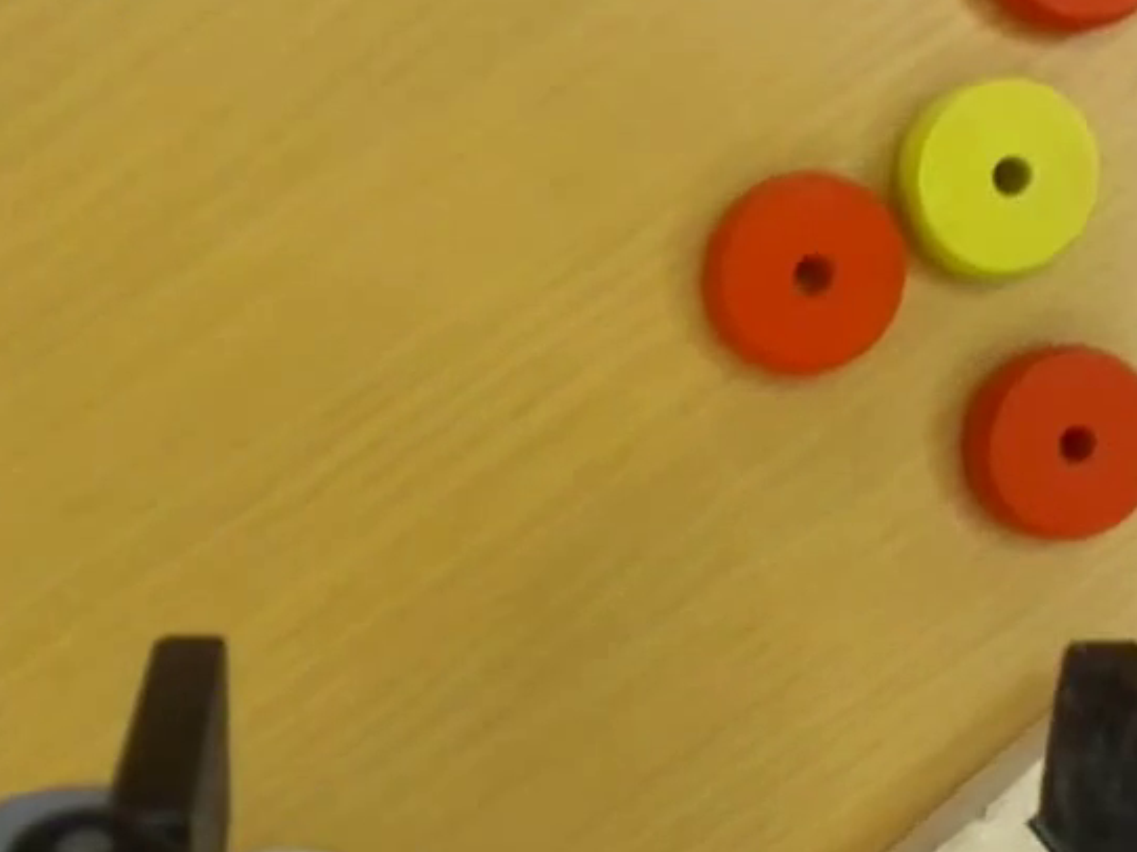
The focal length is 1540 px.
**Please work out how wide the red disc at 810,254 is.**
3.7 cm.

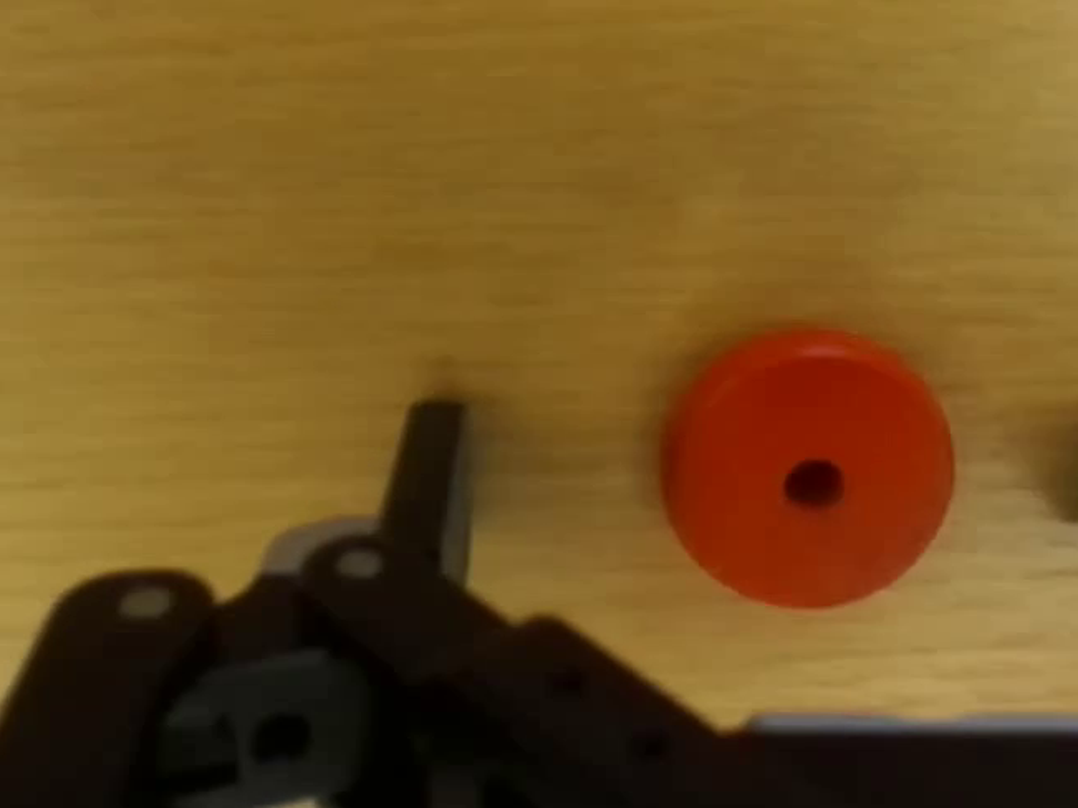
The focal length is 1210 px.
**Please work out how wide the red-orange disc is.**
3.6 cm.

